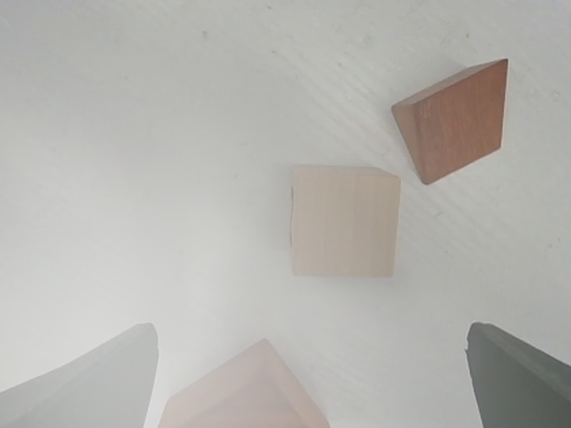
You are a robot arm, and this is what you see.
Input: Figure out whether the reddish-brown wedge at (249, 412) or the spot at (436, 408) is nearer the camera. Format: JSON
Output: {"value": "reddish-brown wedge at (249, 412)"}
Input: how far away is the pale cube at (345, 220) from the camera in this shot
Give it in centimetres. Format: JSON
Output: {"value_cm": 15.1}
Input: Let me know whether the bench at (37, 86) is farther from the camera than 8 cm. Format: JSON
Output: {"value": true}
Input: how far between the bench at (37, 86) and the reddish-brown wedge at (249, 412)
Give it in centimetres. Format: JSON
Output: {"value_cm": 11.8}
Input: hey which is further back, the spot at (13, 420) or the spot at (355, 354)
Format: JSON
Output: {"value": "spot at (355, 354)"}
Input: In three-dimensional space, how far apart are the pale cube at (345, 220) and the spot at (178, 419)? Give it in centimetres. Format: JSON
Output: {"value_cm": 8.2}
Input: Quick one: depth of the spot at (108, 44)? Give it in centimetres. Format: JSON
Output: {"value_cm": 17.1}
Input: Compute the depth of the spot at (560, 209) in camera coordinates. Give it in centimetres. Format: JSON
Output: {"value_cm": 18.3}
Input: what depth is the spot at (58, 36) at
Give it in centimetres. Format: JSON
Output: {"value_cm": 17.0}
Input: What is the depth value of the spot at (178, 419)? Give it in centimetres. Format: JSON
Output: {"value_cm": 16.6}
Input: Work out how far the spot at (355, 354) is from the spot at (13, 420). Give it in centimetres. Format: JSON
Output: {"value_cm": 12.7}
